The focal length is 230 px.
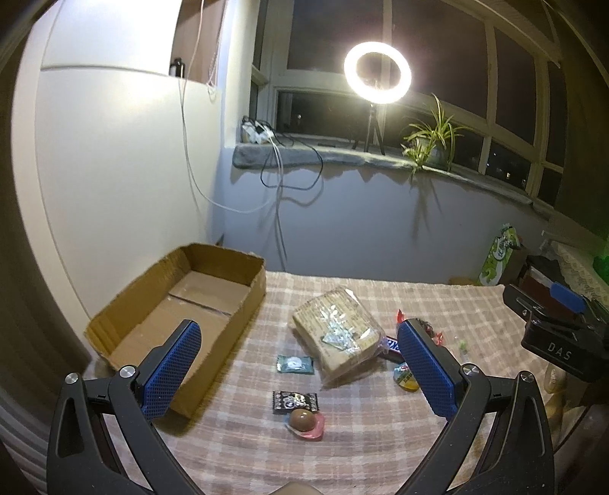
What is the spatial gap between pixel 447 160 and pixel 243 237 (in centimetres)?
79.5

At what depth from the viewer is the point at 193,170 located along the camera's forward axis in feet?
1.748

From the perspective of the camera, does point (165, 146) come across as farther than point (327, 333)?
Yes

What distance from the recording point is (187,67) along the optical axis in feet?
1.672

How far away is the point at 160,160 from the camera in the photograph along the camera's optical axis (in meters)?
0.385

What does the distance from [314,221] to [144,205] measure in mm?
556

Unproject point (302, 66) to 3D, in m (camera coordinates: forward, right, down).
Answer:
(1.112, 0.014, -1.143)

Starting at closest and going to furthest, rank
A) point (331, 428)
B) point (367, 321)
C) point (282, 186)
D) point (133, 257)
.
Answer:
point (331, 428) → point (367, 321) → point (133, 257) → point (282, 186)

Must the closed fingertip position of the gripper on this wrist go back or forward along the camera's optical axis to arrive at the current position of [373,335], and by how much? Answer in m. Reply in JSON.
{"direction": "forward", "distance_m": 0.124}

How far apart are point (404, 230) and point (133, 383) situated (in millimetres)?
868

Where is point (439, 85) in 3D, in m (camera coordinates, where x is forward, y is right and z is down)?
(1.077, 0.950, -1.136)

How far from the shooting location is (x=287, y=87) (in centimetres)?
117.9

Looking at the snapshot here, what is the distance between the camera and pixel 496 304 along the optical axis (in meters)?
0.374

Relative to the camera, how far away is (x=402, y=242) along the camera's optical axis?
0.817m

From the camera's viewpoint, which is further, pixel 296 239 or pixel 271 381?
pixel 296 239

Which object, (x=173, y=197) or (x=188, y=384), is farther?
(x=173, y=197)

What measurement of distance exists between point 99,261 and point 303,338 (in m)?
0.323

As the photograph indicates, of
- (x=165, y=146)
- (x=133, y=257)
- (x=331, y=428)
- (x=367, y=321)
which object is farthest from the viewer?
(x=165, y=146)

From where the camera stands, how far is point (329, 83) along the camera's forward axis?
1159 mm

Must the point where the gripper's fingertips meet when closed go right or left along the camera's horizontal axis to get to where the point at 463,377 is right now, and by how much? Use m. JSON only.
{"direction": "right", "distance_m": 0.057}

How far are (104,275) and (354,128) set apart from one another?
1.491 m

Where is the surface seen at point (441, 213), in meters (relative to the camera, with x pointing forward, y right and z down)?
(0.752, 0.527, -0.145)

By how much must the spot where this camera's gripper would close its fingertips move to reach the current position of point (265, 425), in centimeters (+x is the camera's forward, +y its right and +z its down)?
(6.1, -3.6, 14.5)

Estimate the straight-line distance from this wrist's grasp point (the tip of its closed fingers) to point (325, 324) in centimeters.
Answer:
16.7

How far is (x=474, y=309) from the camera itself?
36.3cm

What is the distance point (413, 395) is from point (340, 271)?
667 millimetres

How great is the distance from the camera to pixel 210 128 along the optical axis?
580 mm
